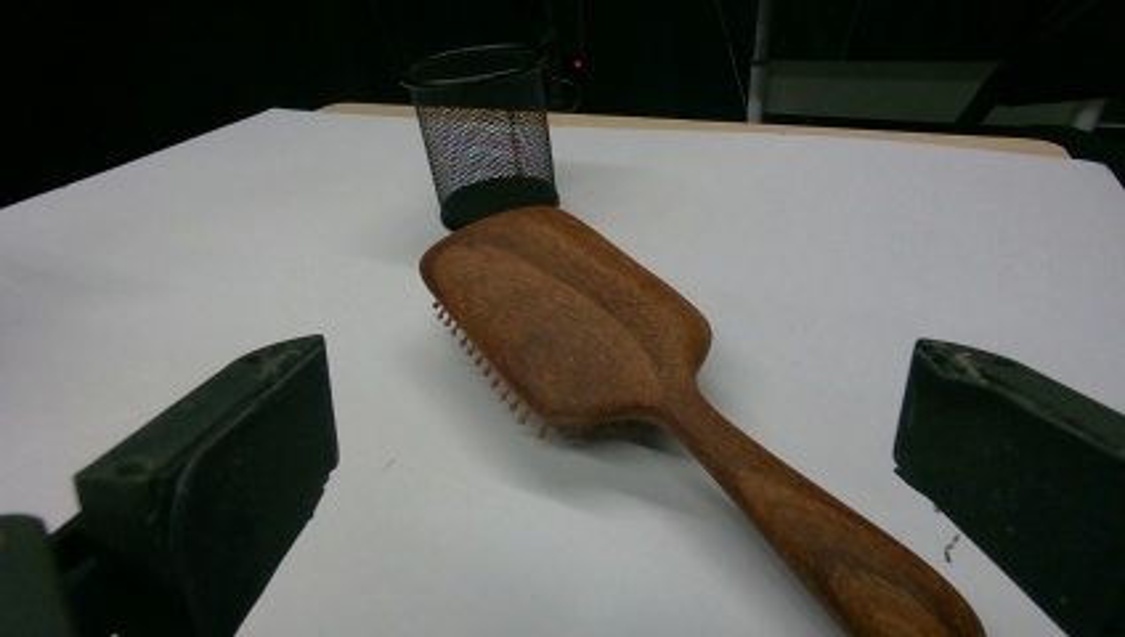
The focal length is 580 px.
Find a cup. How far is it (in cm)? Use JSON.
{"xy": [473, 86], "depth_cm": 31.4}
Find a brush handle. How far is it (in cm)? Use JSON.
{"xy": [884, 595], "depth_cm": 14.1}
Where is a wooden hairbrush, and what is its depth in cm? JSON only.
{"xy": [579, 327], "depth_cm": 21.3}
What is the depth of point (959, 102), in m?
1.417
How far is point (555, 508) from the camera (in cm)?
19.9
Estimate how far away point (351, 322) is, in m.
0.306
